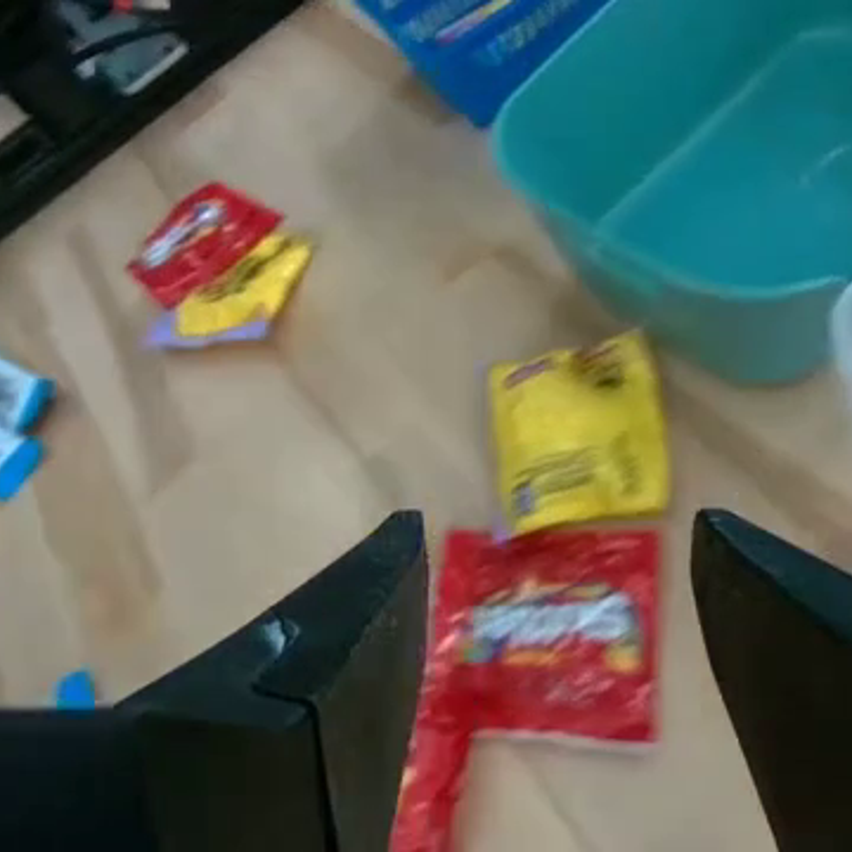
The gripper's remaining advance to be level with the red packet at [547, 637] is 12.5 centimeters.
